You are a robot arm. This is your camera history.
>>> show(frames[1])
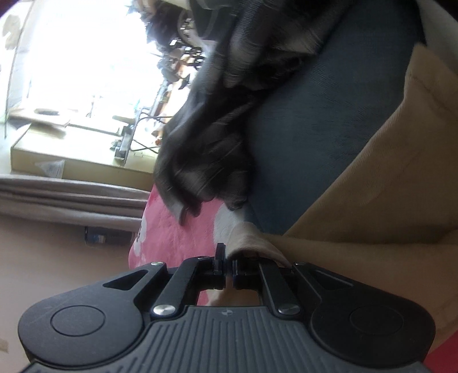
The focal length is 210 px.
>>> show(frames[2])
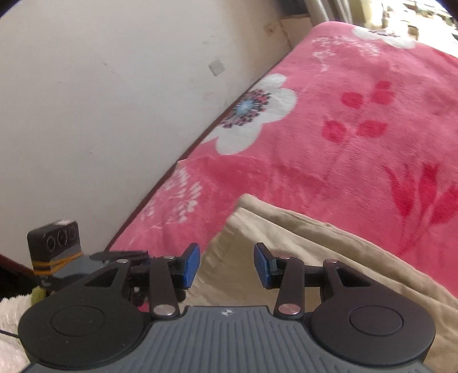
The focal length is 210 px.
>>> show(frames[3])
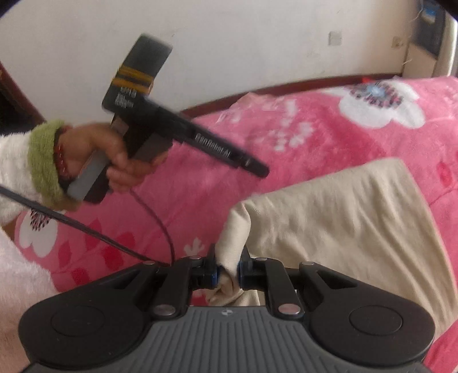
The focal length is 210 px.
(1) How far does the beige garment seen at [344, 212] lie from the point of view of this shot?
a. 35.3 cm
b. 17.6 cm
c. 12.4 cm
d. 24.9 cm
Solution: b
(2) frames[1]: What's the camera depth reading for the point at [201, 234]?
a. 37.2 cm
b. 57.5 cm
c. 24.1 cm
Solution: a
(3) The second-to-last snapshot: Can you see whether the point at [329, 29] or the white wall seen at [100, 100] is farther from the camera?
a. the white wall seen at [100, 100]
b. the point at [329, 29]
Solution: a
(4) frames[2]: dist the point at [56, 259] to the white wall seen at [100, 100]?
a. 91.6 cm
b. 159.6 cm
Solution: a
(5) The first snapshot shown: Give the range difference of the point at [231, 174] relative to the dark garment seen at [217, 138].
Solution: 2.7 cm
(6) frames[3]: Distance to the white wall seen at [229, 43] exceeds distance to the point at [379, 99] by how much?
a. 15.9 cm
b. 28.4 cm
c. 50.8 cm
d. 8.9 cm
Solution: c
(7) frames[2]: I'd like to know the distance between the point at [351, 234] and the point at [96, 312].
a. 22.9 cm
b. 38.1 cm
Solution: a
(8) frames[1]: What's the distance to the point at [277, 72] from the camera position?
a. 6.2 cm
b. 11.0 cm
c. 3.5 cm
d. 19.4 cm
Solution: b
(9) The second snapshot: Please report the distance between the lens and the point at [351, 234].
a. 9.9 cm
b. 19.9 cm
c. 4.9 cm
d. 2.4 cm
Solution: b
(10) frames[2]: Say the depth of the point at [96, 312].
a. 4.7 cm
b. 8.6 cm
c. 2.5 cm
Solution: a
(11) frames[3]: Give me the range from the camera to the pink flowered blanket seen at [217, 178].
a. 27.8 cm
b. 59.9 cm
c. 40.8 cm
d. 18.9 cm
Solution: a
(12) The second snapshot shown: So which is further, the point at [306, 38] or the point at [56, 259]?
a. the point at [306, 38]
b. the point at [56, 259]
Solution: a
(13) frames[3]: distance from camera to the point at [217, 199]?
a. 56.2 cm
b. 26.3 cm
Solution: b
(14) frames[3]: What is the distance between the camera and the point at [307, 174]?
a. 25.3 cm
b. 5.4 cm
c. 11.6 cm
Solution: a
